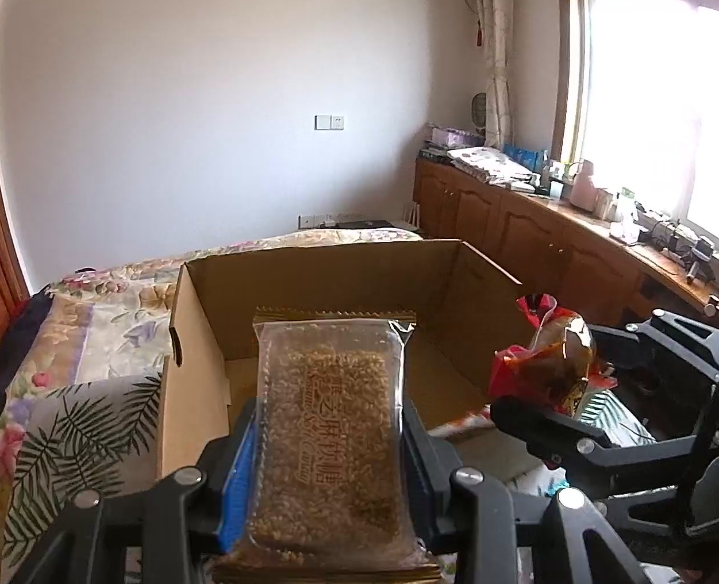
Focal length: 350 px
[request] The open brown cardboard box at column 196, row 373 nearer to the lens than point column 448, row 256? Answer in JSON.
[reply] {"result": true}
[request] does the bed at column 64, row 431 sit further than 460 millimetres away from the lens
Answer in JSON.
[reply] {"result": false}
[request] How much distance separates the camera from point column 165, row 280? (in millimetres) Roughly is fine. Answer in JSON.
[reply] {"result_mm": 1000}
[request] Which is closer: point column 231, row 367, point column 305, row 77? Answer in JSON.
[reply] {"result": "point column 231, row 367"}
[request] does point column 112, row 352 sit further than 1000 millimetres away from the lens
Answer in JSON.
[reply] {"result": false}
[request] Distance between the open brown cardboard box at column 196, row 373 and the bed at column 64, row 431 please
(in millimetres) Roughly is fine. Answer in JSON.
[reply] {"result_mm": 188}
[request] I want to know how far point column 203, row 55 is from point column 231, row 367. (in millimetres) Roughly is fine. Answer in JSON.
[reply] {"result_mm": 1775}
